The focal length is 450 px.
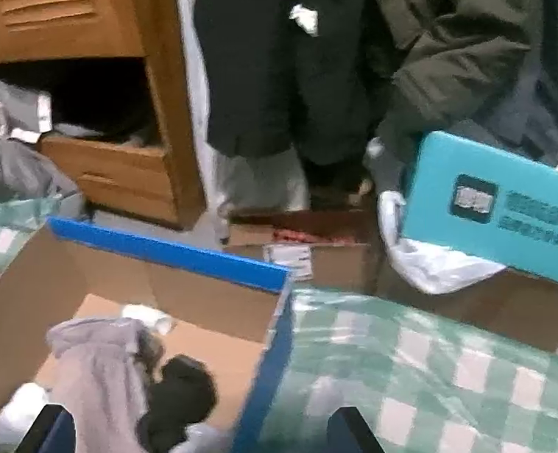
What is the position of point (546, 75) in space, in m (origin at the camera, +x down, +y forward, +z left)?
(-0.183, 0.438, -0.312)

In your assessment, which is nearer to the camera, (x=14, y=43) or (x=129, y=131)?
(x=14, y=43)

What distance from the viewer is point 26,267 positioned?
1.112ft

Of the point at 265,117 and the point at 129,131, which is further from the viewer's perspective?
the point at 129,131

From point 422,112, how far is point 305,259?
1.164ft

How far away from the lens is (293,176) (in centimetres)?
87.5

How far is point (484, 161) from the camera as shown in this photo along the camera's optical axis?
1.535ft

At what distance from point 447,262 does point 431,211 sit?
63 mm

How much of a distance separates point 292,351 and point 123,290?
0.537 ft

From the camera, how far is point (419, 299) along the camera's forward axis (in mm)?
636

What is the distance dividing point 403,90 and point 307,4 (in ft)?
0.521

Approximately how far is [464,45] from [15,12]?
0.737 meters

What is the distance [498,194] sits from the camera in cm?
47.7

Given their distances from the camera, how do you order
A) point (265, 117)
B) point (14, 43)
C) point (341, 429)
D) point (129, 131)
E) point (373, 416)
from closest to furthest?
point (341, 429)
point (373, 416)
point (265, 117)
point (14, 43)
point (129, 131)

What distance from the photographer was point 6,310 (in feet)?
1.051

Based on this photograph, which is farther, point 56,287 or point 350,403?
point 56,287

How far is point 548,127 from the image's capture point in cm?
45.9

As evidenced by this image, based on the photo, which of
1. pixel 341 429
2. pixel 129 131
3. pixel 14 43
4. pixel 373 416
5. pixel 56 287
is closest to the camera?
pixel 341 429

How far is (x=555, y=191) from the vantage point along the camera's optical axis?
453 millimetres

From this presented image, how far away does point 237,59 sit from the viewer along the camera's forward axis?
0.543 meters

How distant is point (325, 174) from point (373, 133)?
29.3 centimetres

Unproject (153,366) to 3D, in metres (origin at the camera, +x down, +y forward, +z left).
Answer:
(0.118, 0.361, 0.106)

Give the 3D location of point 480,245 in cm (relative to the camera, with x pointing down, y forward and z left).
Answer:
(1.5, 50.9, -24.3)
